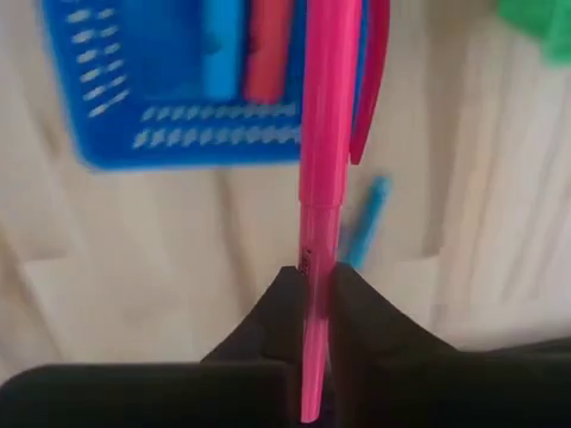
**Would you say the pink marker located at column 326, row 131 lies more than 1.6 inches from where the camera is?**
yes

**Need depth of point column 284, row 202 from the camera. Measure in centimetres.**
24.1 centimetres

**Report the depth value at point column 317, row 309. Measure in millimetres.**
94 millimetres

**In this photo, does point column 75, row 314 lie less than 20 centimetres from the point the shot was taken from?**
no

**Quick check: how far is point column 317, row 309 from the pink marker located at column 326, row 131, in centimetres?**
4.2 centimetres

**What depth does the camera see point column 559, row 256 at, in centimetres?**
30.2 centimetres

